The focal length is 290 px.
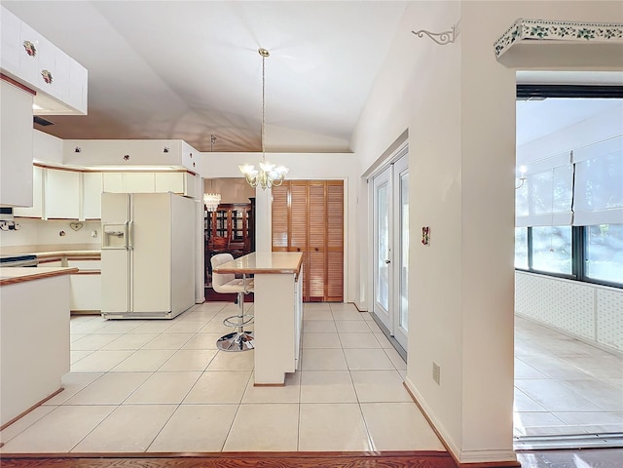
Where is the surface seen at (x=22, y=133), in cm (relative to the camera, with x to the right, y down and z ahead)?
(-202, -70, 201)

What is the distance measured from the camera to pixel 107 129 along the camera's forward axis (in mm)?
5465

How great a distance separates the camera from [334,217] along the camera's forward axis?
4.95 meters

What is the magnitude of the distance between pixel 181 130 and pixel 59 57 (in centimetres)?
398

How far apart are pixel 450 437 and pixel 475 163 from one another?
1.54 metres

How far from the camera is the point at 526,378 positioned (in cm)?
247

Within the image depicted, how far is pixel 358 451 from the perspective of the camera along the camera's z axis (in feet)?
5.36

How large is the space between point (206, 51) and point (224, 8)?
887mm

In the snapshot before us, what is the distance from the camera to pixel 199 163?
4.88 metres

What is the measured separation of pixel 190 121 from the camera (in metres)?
5.82

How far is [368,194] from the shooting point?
15.2ft

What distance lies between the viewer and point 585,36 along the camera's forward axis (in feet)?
4.55

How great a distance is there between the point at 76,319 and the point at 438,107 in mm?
5258

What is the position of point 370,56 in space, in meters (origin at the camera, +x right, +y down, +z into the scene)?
(0.60, -1.82, 2.94)

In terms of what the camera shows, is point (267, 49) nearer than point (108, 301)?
Yes

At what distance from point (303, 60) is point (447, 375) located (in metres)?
3.24

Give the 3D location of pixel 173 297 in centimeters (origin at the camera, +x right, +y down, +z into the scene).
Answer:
(-201, 93, 419)

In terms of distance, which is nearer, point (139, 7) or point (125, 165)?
point (139, 7)

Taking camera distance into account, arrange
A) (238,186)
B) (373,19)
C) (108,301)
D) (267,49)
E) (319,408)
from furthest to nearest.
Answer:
(238,186) → (108,301) → (267,49) → (373,19) → (319,408)

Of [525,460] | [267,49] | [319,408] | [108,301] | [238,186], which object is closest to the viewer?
[525,460]

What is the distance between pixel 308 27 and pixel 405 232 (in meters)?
2.17

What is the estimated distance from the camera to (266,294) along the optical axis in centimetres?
241

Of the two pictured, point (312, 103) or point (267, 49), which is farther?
point (312, 103)
